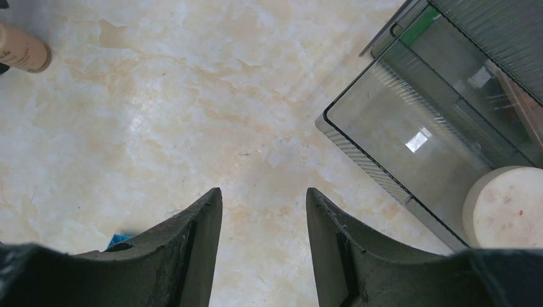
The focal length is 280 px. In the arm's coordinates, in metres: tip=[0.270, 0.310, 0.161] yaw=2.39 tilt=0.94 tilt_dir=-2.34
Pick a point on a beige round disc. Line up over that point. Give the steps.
Beige round disc: pixel (508, 210)
Going straight down, the gripper lands at: (264, 185)
Offset right in the image ≈ 0.200 m
Offset up in the image ≈ -0.019 m
Image right, in the arm's axes = (cos(yaw), sin(yaw)) = (cos(2.39), sin(2.39)) = (-0.731, 0.683)
Image up, in the arm's axes = (-sin(yaw), cos(yaw)) = (-0.683, -0.731)
Move = offset right × image right + offset up × image up = 0.200 × (-0.731, 0.683) + (-0.019) × (-0.683, -0.731) = (-0.133, 0.150) m
Target = tip + move = (0.270, 0.310) + (-0.133, 0.150) = (0.137, 0.460) m
Distance to move = √((-0.133)² + 0.150²) = 0.200 m
Lined up before moving (within 0.02 m)? 0.200 ≥ 0.02, so no
